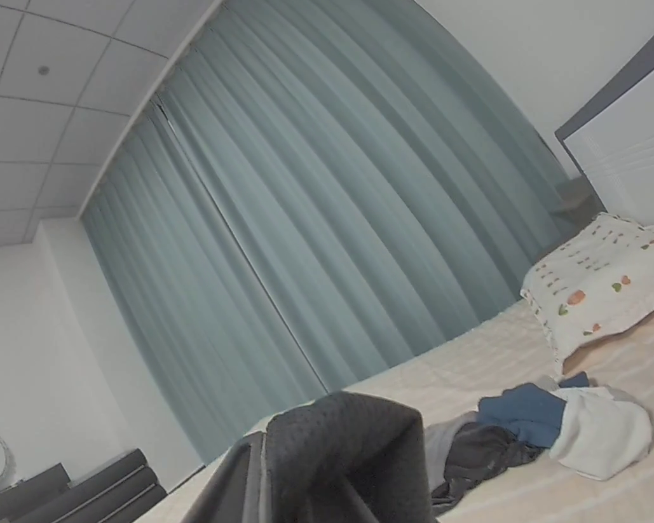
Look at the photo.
Of point column 439, row 300 and point column 239, row 101, the one farther from the camera is point column 239, row 101.
Of point column 138, row 395 and point column 332, row 90, the one farther from the camera is point column 138, row 395.
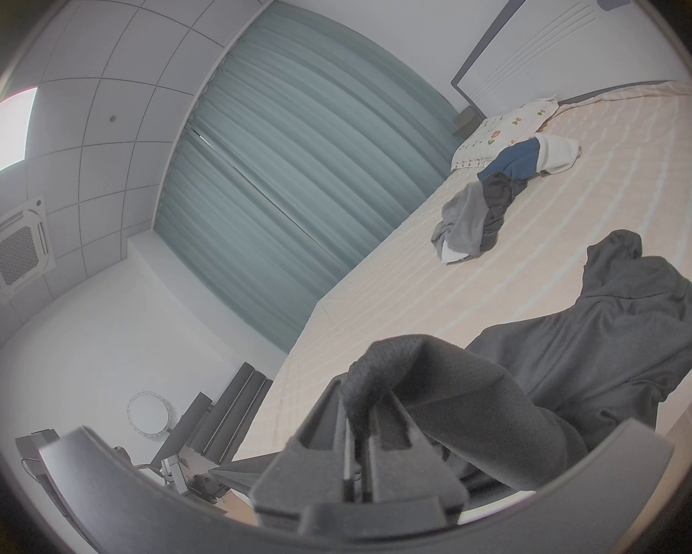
Of point column 197, row 337 and point column 312, row 235, the one farther from the camera is point column 197, row 337.
Of point column 248, row 126 and point column 424, row 96, the one farther from the camera is point column 248, row 126.
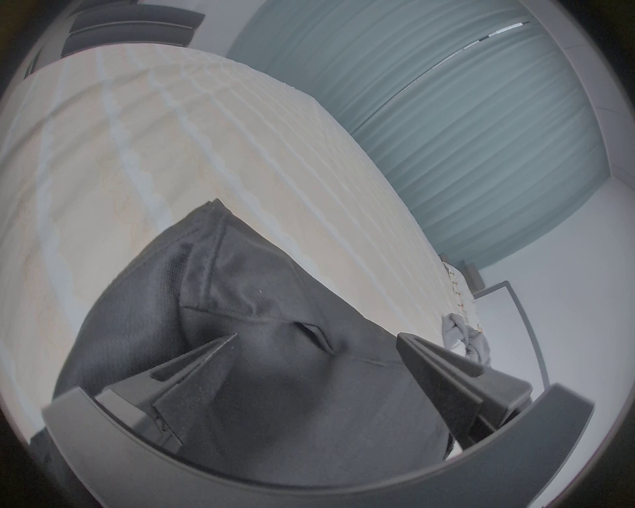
Of point column 295, row 278 and point column 340, row 105, the one farther from the camera is point column 340, row 105.
Of point column 336, row 132 and point column 380, row 241, the one farther from the camera is point column 336, row 132.
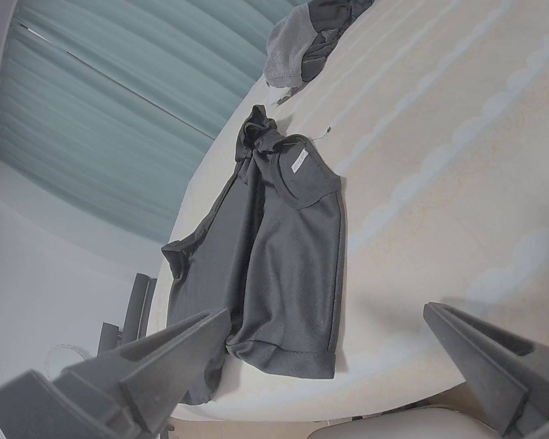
Of point column 258, row 98 and point column 177, row 120, the one farther from the camera is point column 177, row 120.
Of point column 480, row 185 and point column 155, row 45, the one farther from the camera is point column 155, row 45.
